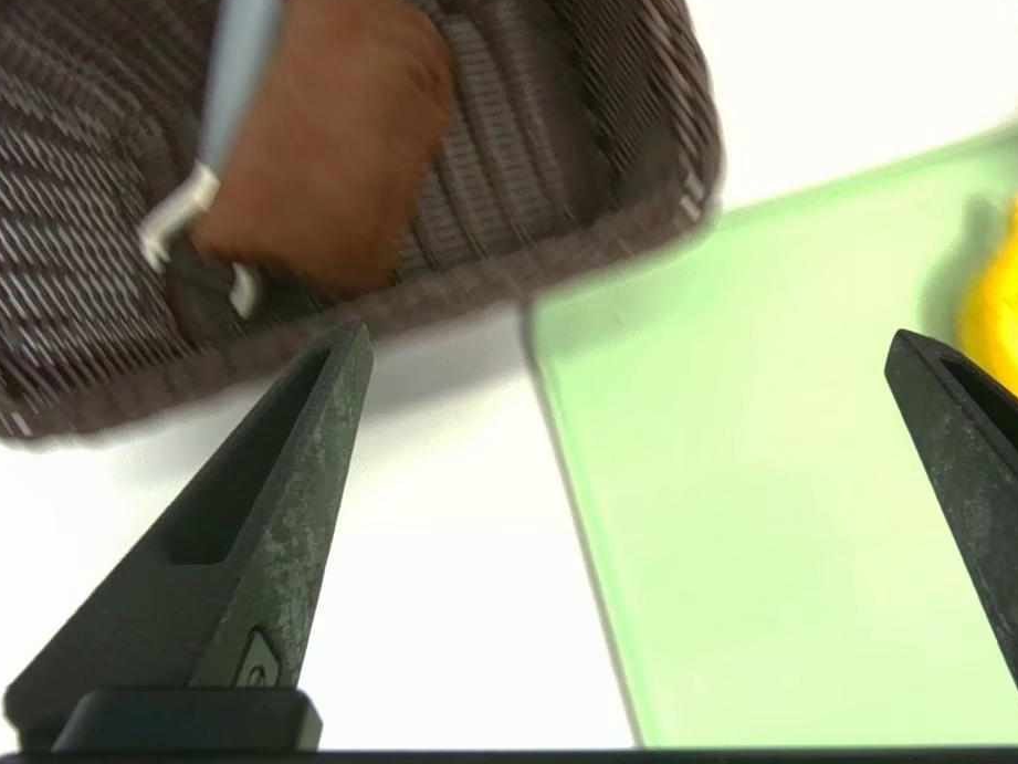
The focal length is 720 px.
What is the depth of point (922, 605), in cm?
30.4
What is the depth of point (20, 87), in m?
0.317
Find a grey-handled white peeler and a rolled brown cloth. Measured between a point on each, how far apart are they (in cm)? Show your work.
Grey-handled white peeler: at (219, 133), depth ≈ 31.1 cm
Rolled brown cloth: at (331, 133), depth ≈ 28.6 cm
Offset in the image plane ≈ 5.8 cm
Depth offset = 31.1 - 28.6 = 2.5 cm
Straight-line distance = √(offset in the image plane² + depth offset²) = √(5.8² + 2.5²) = 6.3 cm
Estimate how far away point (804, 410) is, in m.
0.320
